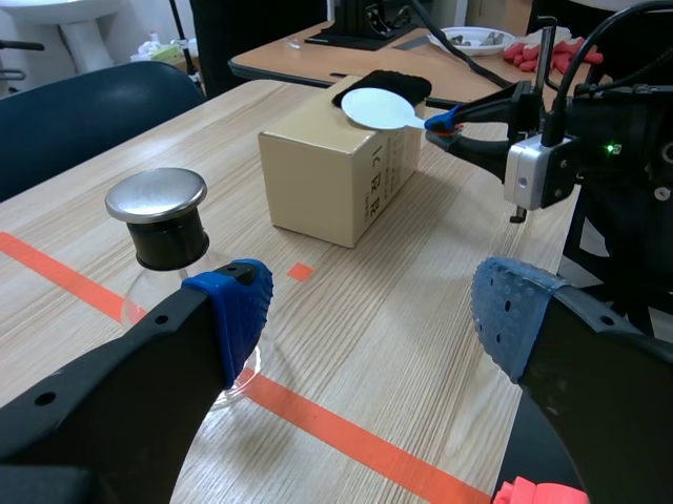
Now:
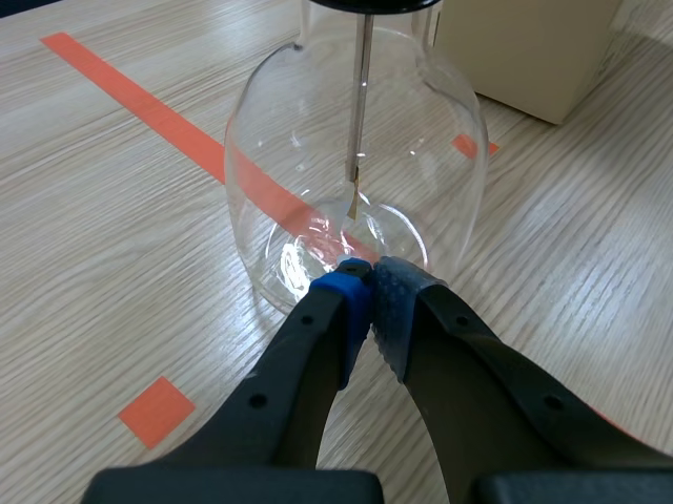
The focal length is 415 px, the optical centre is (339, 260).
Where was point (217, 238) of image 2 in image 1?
hidden
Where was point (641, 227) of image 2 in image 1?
[395, 308]
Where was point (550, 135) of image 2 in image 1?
[347, 255]
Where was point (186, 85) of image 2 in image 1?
[102, 260]
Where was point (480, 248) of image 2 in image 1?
[296, 342]
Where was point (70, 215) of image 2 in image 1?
[27, 373]
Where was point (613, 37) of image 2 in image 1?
[365, 196]
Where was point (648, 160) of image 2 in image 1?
[405, 262]
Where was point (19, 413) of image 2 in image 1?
out of view
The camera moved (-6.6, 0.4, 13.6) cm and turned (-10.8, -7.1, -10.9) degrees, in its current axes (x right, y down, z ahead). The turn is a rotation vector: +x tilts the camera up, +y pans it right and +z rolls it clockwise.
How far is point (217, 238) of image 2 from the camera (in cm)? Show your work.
In image 1: hidden, so can't triangulate
Depth: about 20.0 cm
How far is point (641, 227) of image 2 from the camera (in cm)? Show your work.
In image 1: (395, 308)
Lens distortion: small
Corrected for the turn = (395, 308) rotated by (10.8, 7.1, 10.9) degrees = (445, 245)
Shift in x = 445 - 641 = -196 px
Pixels from centre = 445 - 339 = 106 px
Depth = (focal length * move right - pixels from centre * move ahead) / shift = (415 * (-6.6) - 106 * 13.6) / (-196) = (-2739 - 1441.6) / (-196) = -4180.6 / (-196) = 21.3 cm
